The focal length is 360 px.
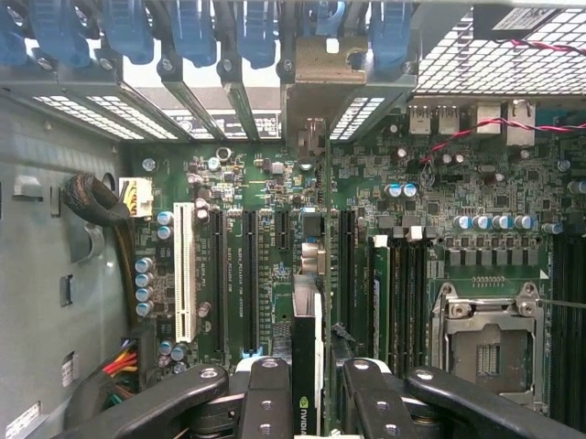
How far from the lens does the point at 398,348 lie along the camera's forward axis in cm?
23.4

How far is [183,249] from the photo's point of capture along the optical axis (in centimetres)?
22.1

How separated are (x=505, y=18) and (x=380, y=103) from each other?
0.180 feet

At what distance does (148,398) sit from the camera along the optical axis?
0.087m

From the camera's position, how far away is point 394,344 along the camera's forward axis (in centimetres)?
23.4

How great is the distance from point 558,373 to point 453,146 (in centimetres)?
16.9

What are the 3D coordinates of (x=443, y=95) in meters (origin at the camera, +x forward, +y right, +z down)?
(0.198, 0.084, -0.071)

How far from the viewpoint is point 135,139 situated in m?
0.215

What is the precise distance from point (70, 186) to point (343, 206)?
15.3 centimetres

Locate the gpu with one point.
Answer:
(309, 275)

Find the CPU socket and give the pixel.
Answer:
(485,342)

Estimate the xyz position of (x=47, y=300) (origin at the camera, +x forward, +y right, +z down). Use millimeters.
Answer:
(158, -109, 34)

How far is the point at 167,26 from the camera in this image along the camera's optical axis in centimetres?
11.4

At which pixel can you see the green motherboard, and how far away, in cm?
(457, 191), 23.4 cm

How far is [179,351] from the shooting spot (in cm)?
22.7

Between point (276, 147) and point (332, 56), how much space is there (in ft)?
0.384

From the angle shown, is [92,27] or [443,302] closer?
[92,27]

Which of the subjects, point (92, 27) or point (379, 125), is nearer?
point (92, 27)

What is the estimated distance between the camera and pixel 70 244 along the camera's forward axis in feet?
0.574

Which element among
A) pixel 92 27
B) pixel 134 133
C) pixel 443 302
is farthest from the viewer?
pixel 443 302
